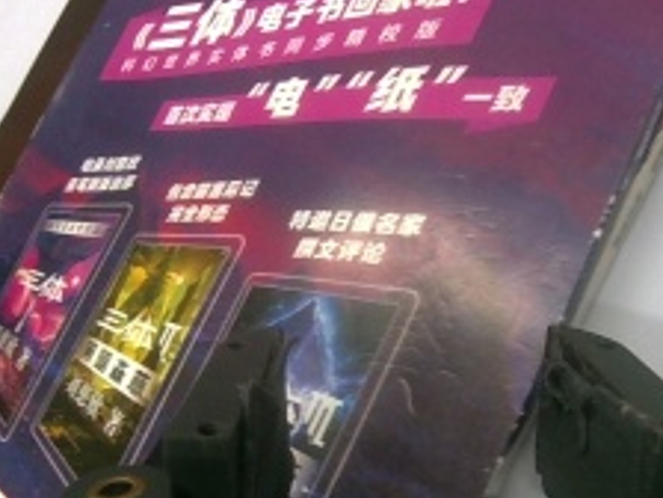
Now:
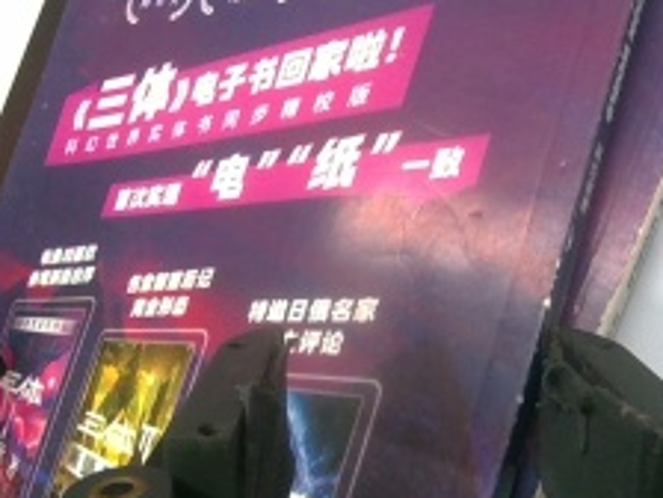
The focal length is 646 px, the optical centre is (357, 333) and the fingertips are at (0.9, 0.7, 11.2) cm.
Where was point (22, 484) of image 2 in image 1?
[30, 376]
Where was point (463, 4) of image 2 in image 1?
out of view
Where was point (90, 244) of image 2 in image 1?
[133, 155]
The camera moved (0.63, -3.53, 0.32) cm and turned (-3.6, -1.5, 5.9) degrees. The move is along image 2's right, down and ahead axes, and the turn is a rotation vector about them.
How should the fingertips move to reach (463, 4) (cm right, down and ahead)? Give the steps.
In image 1: out of view, so can't triangulate
Depth by eye ≈ 12.3 cm
Right of the camera = (x - centre x) * depth / focal length = (463 - 357) * 12.3 / 646 = 2.0 cm
Down from the camera = (y - centre y) * depth / focal length = (4 - 333) * 12.3 / 646 = -6.3 cm
Offset = (right, down, depth) - fingertips = (2.0, -6.3, 12.3) - (0.9, 0.7, 11.2) = (1.1, -7.0, 1.1) cm
Between the fingers? no
